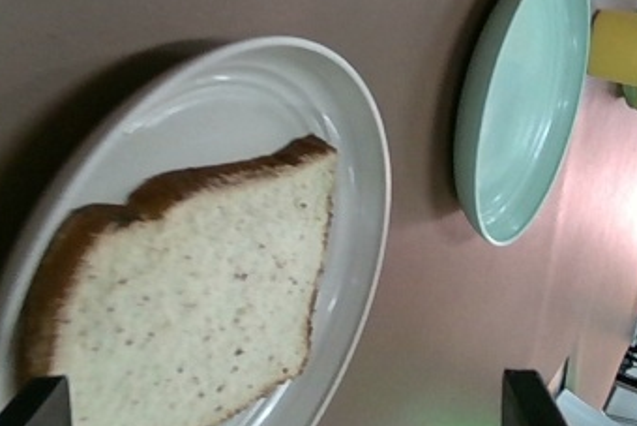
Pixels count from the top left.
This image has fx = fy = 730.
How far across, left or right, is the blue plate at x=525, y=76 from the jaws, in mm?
145 to the right
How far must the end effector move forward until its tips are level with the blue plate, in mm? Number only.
367
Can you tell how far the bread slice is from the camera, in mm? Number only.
243
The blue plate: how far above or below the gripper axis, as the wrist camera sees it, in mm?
56 up
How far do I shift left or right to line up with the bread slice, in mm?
45 to the left
